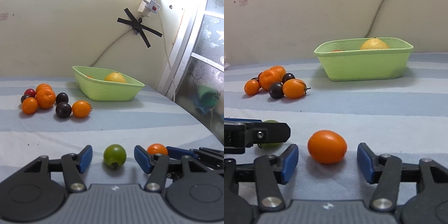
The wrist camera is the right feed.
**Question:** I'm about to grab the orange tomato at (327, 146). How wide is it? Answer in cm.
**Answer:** ~3.5 centimeters

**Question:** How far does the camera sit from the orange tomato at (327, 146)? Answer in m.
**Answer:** ~0.155 meters

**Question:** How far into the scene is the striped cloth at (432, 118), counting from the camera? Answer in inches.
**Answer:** ~7.7 inches

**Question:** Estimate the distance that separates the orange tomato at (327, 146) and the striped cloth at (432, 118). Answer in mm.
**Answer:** ~132 millimeters

